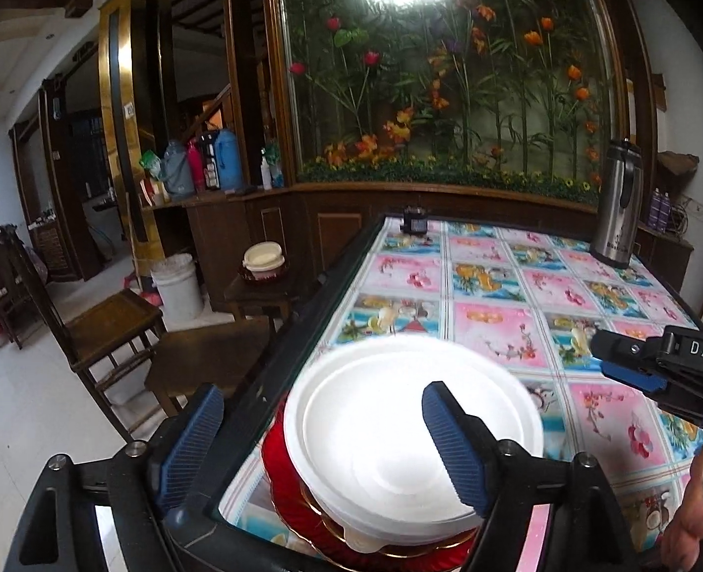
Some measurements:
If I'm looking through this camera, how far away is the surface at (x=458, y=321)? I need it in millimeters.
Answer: 396 millimeters.
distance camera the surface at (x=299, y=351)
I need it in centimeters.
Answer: 35.0 centimeters.
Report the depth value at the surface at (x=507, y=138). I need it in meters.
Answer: 1.237 meters.
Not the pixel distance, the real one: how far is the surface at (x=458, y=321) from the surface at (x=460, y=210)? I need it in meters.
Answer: 1.123 meters.
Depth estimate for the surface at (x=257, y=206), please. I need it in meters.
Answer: 1.489 meters.
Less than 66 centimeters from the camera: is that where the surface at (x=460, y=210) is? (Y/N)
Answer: N.
